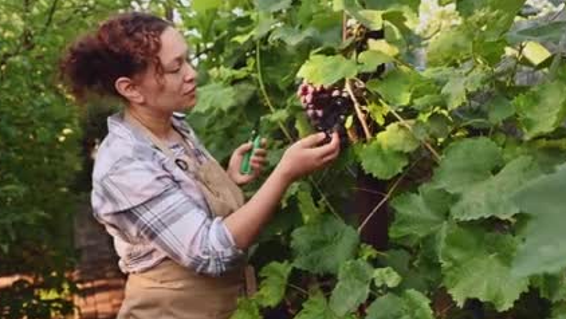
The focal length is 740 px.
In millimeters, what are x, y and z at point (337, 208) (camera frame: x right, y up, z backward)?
(118, -106, -1599)

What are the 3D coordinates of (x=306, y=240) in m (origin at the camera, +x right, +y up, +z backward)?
(0.04, -0.15, -1.37)

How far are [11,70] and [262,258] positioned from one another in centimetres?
168

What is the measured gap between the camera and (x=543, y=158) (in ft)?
3.32

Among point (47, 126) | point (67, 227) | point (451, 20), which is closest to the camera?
point (451, 20)

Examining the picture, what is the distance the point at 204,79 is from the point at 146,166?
81 cm

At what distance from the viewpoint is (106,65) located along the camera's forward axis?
1.80 metres

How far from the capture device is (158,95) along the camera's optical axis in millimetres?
1728

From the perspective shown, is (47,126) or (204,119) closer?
(204,119)

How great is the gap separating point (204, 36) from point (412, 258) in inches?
47.0

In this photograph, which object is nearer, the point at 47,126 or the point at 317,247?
the point at 317,247

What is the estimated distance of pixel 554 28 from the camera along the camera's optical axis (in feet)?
3.46

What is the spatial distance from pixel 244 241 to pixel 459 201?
60 cm

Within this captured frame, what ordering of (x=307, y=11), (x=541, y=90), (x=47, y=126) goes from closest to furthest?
(x=541, y=90)
(x=307, y=11)
(x=47, y=126)

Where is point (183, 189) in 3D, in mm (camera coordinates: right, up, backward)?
(-217, -66, -1629)

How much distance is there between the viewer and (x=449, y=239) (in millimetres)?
1067

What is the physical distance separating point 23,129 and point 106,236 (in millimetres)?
2643

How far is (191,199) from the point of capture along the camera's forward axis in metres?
1.60

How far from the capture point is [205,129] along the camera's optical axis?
7.33 ft

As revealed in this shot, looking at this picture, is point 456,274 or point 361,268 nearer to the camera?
point 456,274

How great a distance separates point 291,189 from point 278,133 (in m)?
0.31

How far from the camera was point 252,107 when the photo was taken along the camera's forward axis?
196 cm

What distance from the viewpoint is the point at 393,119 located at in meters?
1.39
